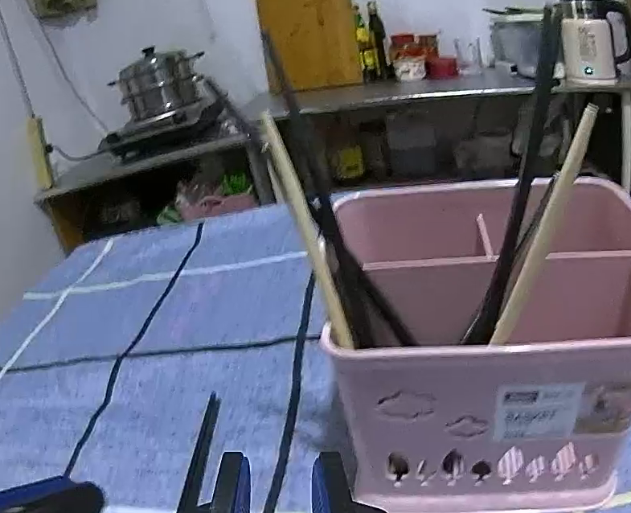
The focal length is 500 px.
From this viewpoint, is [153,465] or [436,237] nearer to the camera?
[436,237]

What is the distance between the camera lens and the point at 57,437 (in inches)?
13.05

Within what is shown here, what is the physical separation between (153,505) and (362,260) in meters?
0.19

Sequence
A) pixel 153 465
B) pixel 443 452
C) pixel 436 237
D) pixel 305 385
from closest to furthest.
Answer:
1. pixel 443 452
2. pixel 436 237
3. pixel 153 465
4. pixel 305 385

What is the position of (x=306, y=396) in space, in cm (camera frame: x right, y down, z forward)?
(-0.5, 9.4, 32.3)

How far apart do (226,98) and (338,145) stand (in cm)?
41.3

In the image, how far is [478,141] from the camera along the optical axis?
1.52 meters

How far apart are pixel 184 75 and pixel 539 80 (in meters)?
1.40

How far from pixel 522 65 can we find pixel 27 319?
56.26 inches

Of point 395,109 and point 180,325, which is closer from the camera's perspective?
point 180,325

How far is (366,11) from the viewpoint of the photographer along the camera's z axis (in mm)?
1483

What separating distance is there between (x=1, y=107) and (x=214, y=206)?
2.431 feet

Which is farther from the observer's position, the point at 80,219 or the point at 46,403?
the point at 80,219

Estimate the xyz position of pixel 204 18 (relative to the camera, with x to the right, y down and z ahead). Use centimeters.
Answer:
(-35.9, -84.0, 155.2)

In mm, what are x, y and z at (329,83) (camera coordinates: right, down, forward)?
(53, -566, 1545)

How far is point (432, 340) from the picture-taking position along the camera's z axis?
229 mm

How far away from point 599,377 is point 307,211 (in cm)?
13.5

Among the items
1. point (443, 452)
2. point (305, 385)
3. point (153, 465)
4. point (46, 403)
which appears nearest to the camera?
point (443, 452)

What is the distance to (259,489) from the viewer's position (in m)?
0.26

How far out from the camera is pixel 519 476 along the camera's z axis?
0.21 metres

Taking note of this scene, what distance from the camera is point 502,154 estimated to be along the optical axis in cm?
149.8

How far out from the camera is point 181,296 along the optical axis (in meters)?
0.50

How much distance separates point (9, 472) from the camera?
0.30 m
